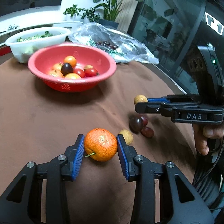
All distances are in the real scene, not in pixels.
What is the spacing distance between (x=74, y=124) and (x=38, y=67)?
0.491 feet

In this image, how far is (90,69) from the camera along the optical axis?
0.232 m

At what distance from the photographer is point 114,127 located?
0.622 feet

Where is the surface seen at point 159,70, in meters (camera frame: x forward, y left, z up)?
(1.956, -1.024, 0.866)

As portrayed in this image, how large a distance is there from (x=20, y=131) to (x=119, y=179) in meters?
0.174

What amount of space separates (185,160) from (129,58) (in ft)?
1.115

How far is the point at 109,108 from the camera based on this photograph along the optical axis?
21.3 cm

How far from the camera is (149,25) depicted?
1.921 metres

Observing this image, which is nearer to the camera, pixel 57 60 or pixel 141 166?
pixel 141 166

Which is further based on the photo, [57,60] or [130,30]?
[130,30]

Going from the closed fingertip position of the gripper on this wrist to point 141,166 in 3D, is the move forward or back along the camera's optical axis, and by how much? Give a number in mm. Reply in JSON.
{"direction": "back", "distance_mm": 60}

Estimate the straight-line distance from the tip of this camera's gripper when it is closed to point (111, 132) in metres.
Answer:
0.053

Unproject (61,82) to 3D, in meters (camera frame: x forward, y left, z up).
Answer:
(0.139, 0.073, 0.044)

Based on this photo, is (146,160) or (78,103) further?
(78,103)

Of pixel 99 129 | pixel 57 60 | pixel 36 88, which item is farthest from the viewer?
pixel 57 60

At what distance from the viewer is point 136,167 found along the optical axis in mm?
74

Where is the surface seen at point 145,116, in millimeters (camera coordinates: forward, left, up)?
(234, -76, -10)

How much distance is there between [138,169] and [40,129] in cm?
15.0

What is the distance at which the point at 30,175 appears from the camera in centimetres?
4.7

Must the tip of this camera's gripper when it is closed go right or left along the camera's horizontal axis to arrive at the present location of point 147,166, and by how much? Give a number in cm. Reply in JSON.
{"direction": "right", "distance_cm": 4.2}

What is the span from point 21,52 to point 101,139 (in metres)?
0.309

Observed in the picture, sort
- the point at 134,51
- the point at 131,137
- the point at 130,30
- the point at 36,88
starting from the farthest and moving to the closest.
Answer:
the point at 130,30 → the point at 134,51 → the point at 36,88 → the point at 131,137

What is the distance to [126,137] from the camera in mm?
158

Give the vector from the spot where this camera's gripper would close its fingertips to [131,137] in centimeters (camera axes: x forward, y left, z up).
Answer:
(3.1, -4.5, -0.8)

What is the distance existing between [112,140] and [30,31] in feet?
1.608

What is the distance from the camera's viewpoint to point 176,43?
1.618 metres

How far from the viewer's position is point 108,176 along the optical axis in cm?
13.3
